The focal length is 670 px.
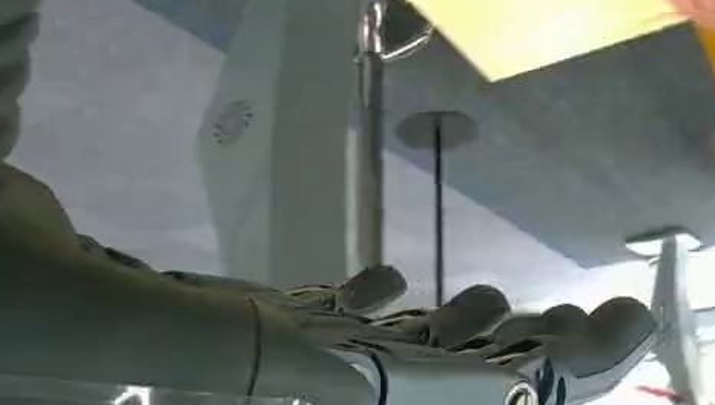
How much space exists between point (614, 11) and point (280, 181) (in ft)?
2.470

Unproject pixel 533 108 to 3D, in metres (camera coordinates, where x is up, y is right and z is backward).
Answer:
(0.325, 0.607, -2.220)

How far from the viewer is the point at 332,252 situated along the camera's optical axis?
1.227 meters

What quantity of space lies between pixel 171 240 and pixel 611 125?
2.281 meters

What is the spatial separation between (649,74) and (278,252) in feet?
4.707

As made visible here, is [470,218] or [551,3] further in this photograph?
[470,218]

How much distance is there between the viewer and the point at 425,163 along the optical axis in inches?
104.05

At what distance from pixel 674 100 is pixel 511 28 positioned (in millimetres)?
1861

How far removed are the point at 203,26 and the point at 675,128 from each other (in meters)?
1.667

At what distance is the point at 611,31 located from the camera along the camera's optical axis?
1.747 ft

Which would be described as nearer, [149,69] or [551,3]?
[551,3]

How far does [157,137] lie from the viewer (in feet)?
8.256

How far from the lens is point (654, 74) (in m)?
1.979

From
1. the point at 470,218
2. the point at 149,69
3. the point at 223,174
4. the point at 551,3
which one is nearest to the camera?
the point at 551,3

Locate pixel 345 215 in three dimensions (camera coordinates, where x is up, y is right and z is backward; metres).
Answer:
(-0.024, -0.017, -1.286)

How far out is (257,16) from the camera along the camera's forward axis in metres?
1.317

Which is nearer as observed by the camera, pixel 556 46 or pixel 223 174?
pixel 556 46

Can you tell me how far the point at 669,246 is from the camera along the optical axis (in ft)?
11.389

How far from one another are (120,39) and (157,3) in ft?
0.698

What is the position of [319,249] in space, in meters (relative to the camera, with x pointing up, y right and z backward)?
(-0.082, -0.062, -1.206)

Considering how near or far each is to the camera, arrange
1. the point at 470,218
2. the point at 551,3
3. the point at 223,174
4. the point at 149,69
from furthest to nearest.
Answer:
the point at 470,218, the point at 149,69, the point at 223,174, the point at 551,3

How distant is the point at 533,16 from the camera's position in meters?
0.517

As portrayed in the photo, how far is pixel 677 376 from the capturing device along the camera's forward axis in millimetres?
3146
